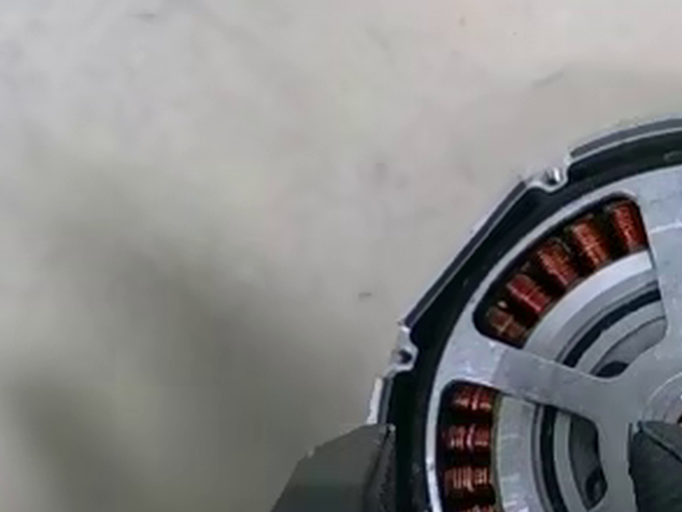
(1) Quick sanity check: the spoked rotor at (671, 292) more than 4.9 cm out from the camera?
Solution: Yes
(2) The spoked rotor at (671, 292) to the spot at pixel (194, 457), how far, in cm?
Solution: About 9.5 cm
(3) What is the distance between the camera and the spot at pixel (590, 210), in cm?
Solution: About 11.7 cm
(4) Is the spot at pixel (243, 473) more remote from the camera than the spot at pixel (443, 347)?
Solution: Yes
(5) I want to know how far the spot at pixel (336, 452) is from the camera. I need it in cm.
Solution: About 8.6 cm
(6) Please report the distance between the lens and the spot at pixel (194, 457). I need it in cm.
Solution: About 16.9 cm
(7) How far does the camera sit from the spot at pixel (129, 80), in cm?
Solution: About 20.2 cm
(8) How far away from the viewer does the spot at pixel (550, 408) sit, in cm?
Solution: About 11.4 cm
